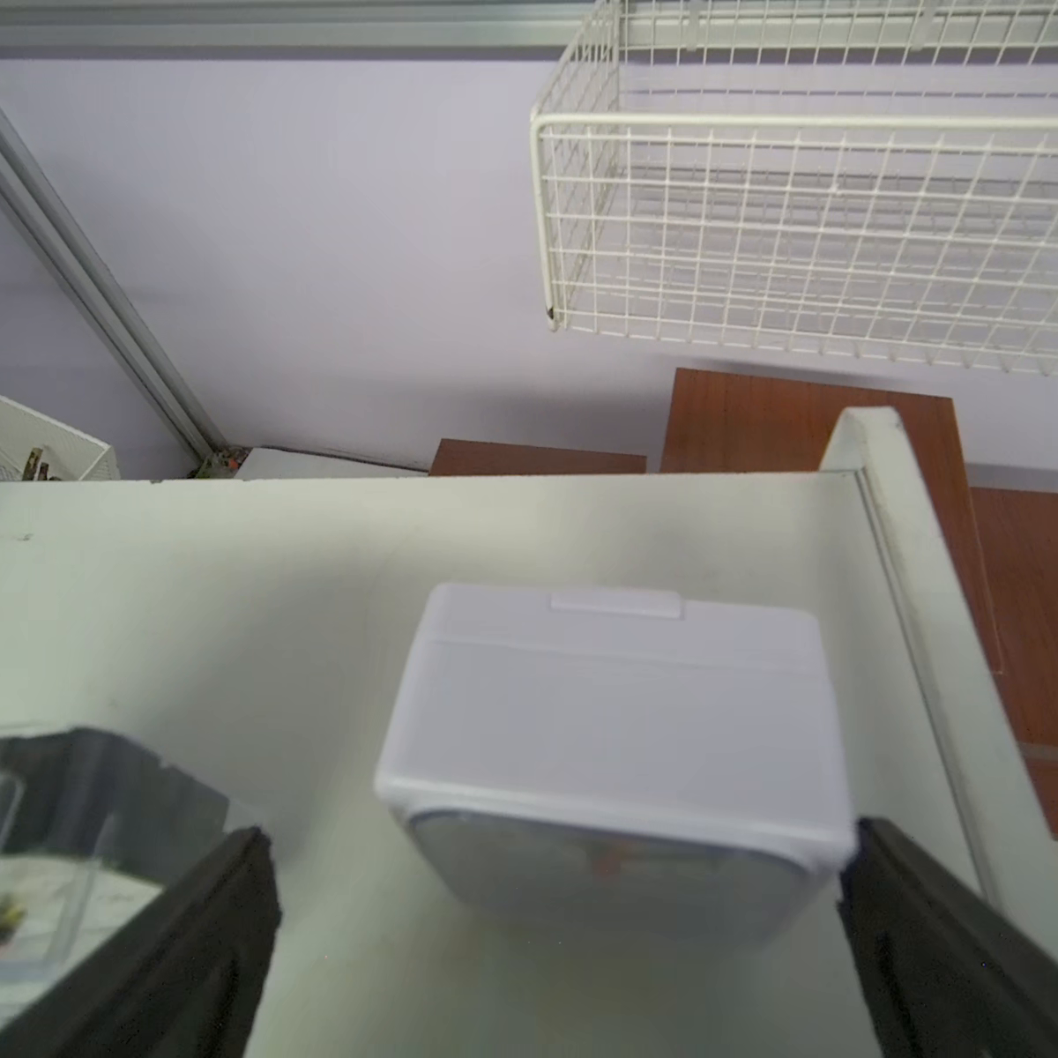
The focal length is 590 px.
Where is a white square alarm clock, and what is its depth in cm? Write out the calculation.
Location: (614, 762)
Opposite edges: (387, 733), (846, 783)
Size in pixels = sqrt((846 - 387)^2 + (783 - 733)^2) = 462 px
Physical size ≈ 5.7 cm
Depth = focal length * physical size / size in pixels = 590 * 5.7 / 462 = 7.3 cm
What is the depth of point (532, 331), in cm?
46.8
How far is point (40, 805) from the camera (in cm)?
8.1
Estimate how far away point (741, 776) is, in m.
0.07
